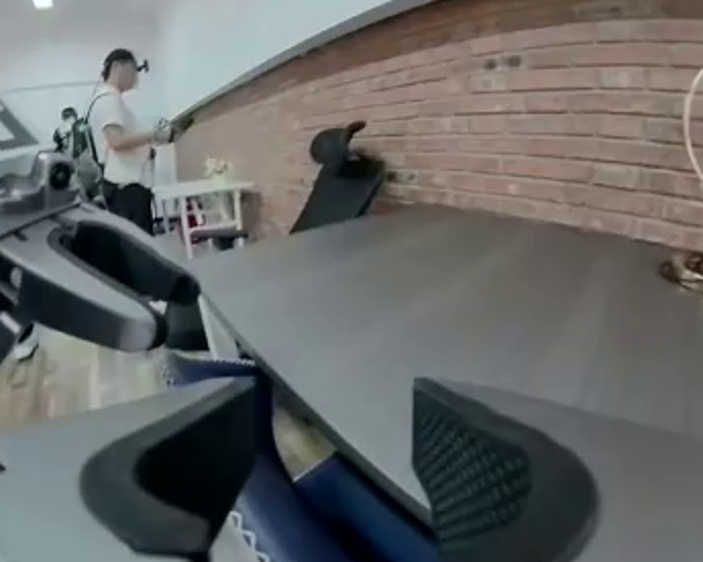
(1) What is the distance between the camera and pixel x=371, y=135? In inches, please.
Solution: Roughly 42.1 in from the viewpoint.
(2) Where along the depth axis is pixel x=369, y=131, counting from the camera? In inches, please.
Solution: Pixel x=369, y=131 sits about 42.0 in away.
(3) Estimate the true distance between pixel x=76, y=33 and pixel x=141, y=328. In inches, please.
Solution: Around 181.4 in, point to point.
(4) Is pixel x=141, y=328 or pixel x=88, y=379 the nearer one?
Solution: Pixel x=141, y=328 is closer to the camera.
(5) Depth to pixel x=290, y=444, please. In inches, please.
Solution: 38.9 in from the camera.
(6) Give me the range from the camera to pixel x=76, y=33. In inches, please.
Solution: I'd estimate 79.9 in.
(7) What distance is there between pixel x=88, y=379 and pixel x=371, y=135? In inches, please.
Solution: Looks like 65.4 in.
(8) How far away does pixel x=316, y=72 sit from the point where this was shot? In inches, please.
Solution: I'd say 45.9 in.
